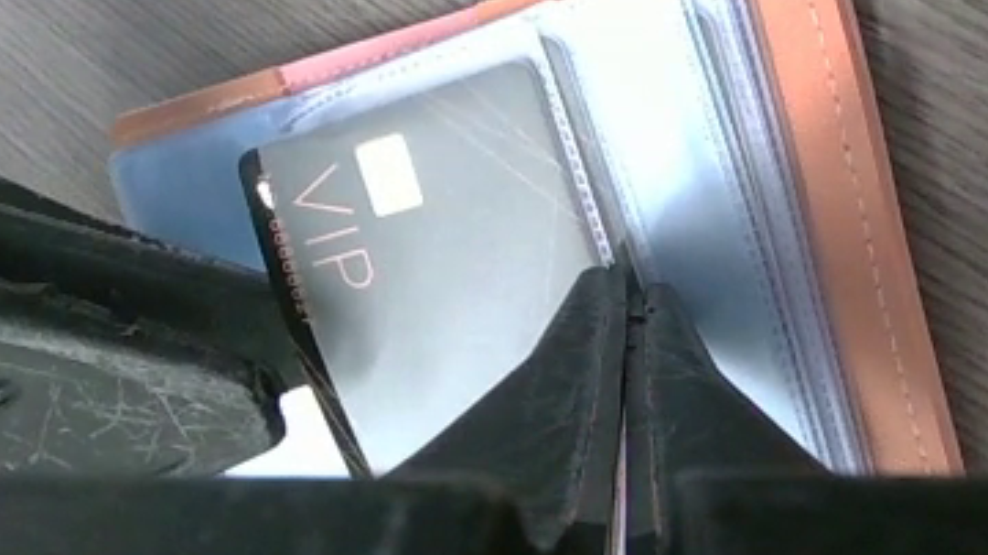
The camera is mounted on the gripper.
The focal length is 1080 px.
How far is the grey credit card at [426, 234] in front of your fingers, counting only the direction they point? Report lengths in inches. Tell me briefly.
Roughly 0.6in ahead of the tips.
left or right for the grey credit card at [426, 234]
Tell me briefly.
Easy: left.
